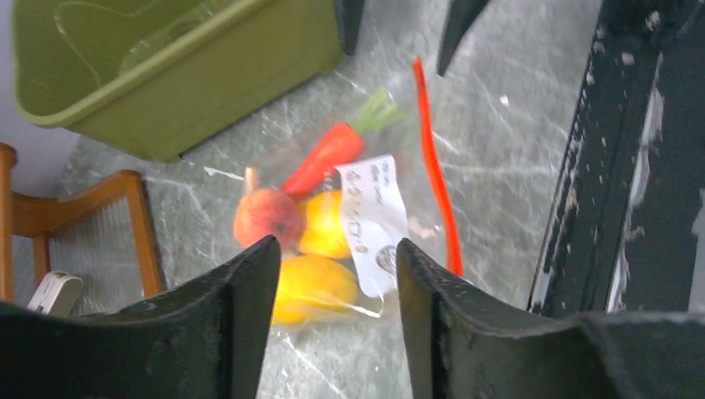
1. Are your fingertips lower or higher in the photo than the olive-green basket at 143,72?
Lower.
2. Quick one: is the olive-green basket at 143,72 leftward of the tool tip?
Yes.
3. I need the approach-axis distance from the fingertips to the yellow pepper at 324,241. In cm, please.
10.0
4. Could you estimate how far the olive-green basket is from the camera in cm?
34.0
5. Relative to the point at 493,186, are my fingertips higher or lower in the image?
Lower.
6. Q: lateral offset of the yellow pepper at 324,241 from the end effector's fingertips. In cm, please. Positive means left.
2.0
